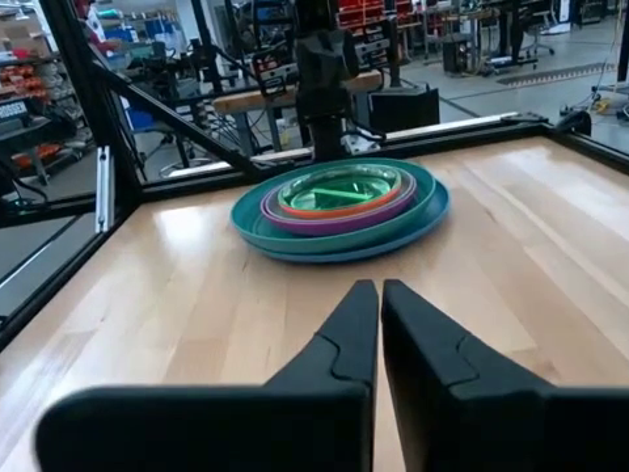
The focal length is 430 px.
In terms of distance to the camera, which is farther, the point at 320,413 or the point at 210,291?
the point at 210,291

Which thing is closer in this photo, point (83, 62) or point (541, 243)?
point (541, 243)

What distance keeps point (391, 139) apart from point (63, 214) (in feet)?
1.921

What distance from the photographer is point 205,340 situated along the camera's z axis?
0.377 m

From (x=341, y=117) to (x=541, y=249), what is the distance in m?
0.390

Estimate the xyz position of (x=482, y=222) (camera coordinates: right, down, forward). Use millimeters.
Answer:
(191, -16, 475)

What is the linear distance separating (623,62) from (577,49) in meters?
0.946

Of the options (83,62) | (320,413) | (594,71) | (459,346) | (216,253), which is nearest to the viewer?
(320,413)

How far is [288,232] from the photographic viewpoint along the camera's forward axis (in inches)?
19.66

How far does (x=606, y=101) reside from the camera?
10.862 feet

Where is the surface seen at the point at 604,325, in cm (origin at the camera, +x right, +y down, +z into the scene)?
(21.3, 6.6, 30.0)

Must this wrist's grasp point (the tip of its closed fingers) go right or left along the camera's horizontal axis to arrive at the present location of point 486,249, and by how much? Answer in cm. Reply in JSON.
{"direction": "right", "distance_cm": 15.8}

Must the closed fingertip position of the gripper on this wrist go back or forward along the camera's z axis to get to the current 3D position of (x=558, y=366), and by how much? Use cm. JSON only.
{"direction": "forward", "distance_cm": 16.8}

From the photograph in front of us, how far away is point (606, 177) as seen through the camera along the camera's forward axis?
518mm

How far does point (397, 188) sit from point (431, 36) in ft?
15.825

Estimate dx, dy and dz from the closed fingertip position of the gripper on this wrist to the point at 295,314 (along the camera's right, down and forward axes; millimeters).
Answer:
(-32, 52, 279)

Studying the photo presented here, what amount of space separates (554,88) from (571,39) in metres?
1.652

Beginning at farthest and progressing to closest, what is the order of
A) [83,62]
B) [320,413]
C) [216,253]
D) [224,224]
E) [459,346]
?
[83,62]
[224,224]
[216,253]
[459,346]
[320,413]

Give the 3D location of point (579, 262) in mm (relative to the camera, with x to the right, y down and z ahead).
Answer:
(240, 24, 372)

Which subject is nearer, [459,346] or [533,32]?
[459,346]

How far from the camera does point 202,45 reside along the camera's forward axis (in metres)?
2.636

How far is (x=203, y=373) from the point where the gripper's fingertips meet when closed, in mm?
267

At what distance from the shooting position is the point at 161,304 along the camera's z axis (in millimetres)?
445

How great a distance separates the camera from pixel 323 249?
17.12 inches

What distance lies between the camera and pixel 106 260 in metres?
0.580

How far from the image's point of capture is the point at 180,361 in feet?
1.174

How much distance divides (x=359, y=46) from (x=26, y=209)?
632 mm
